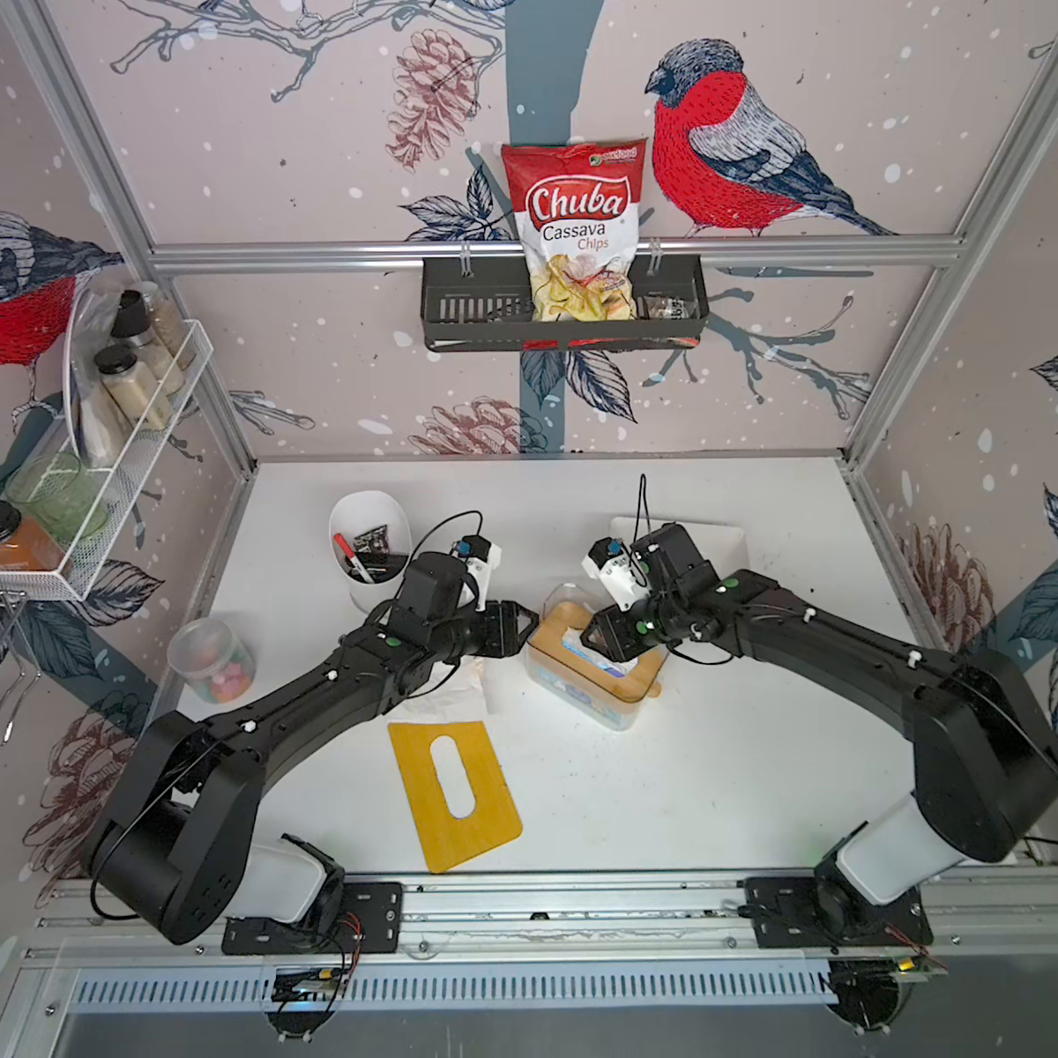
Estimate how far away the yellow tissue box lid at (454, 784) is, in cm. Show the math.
True span ≈ 13.3 cm
Opposite edges: (404, 801), (503, 768)
Span in pixels = √((503 − 404)² + (801 − 768)²) = 104 px
Focal length ≈ 640 px
Depth = focal length × true span ÷ span in pixels = 640 × 13.3 ÷ 104 = 81.8 cm
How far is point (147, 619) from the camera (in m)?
0.97
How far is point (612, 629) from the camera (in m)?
0.77
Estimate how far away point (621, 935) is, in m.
0.74
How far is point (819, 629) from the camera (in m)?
0.57
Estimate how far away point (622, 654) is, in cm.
76.3
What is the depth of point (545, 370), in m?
1.16
